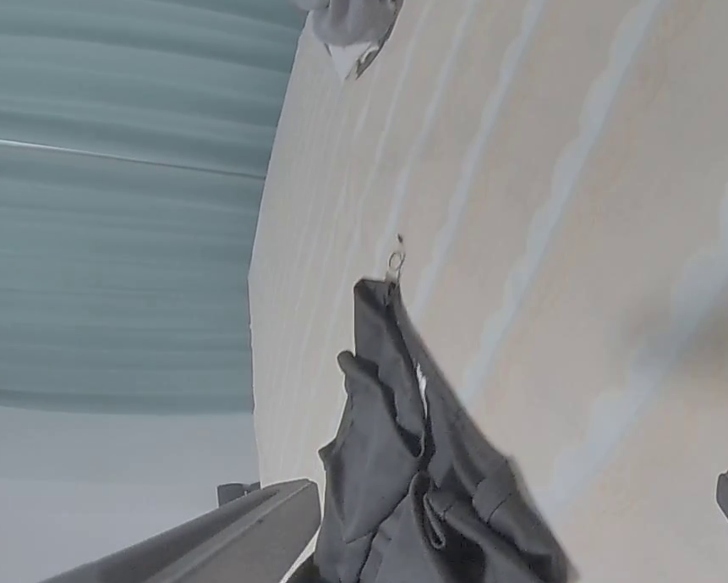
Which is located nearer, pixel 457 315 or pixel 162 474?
pixel 457 315

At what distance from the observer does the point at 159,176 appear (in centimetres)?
175.6

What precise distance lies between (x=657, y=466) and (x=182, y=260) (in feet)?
7.08

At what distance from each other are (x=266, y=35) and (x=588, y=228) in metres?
1.64

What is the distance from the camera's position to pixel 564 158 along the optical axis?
15.9cm

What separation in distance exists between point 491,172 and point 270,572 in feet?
0.63

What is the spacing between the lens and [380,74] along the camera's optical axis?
0.40 m

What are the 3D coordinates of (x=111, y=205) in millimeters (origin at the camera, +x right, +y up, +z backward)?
(-1074, 336, -1794)

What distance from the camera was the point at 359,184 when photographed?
0.42 metres

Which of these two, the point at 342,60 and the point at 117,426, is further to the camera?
the point at 117,426

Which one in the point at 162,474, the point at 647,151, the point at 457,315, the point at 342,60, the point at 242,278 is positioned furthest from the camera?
the point at 162,474

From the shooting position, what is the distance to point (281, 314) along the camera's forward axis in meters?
0.85

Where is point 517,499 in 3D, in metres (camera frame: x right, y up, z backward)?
(0.061, -0.091, -0.171)

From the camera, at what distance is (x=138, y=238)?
1926mm

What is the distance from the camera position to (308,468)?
1.978ft

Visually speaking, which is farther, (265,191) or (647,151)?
(265,191)

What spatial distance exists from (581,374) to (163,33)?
1.74 metres

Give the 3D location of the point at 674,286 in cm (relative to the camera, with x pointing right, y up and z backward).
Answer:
(9.2, 0.1, -10.9)

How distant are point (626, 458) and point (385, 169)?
0.966 feet

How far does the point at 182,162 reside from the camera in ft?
5.68

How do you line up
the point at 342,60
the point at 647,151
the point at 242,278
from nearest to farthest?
1. the point at 647,151
2. the point at 342,60
3. the point at 242,278

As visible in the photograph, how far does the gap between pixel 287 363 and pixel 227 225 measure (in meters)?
1.36

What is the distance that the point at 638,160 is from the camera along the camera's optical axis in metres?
0.12
